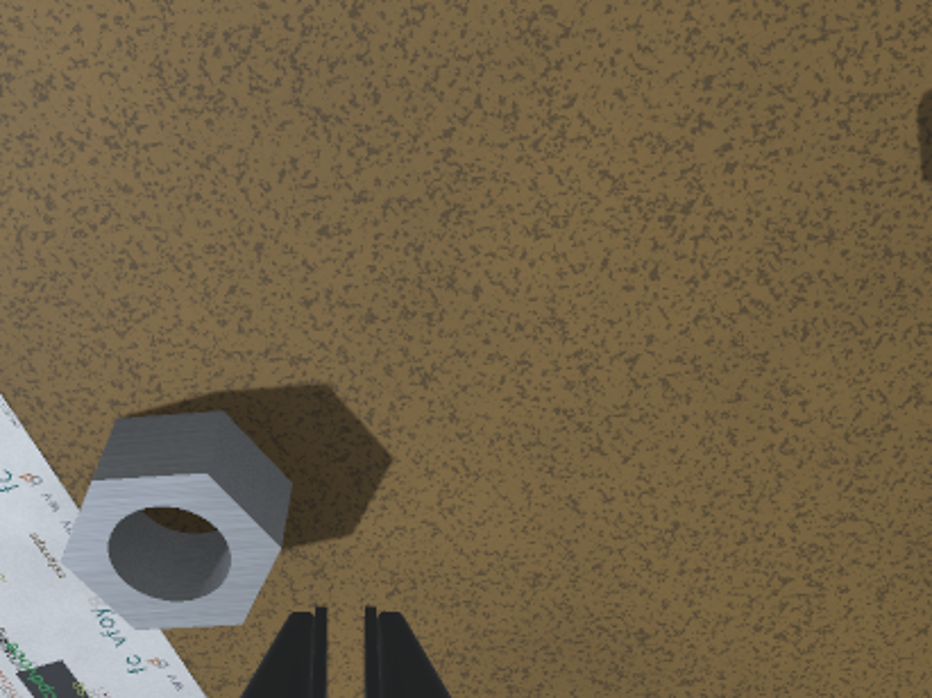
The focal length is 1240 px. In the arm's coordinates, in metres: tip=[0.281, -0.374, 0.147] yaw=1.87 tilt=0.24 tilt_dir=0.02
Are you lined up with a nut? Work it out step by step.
Nut: pixel (166, 558)
Going straight down, the gripper lands at: (378, 307)
Error right in the image ≈ -0.044 m
Error up in the image ≈ -0.057 m
Image right, in the arm's axes = (cos(yaw), sin(yaw)) = (cos(1.87), sin(1.87)) = (-0.295, 0.956)
Image up, in the arm's axes = (-sin(yaw), cos(yaw)) = (-0.956, -0.295)
Move = error right × image right + error up × image up = -0.044 × (-0.295, 0.956) + (-0.057) × (-0.956, -0.295) = (0.067, -0.025) m
New position = tip + move = (0.281, -0.374) + (0.067, -0.025) = (0.348, -0.399) m
Distance to move = √(0.067² + (-0.025)²) = 0.072 m
Lined up (within 0.02 m)? 0.072 ≥ 0.02, so no
